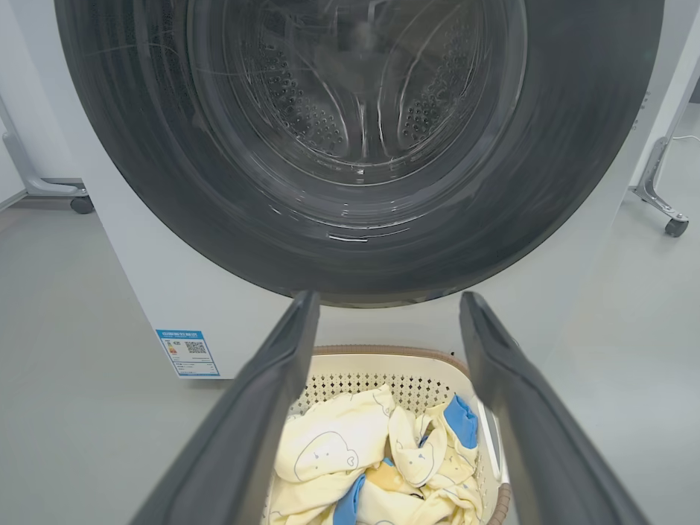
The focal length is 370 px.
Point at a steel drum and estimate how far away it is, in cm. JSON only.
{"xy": [313, 115], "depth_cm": 39.3}
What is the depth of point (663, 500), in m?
0.462
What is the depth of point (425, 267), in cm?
39.8
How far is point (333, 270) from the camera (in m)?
0.403
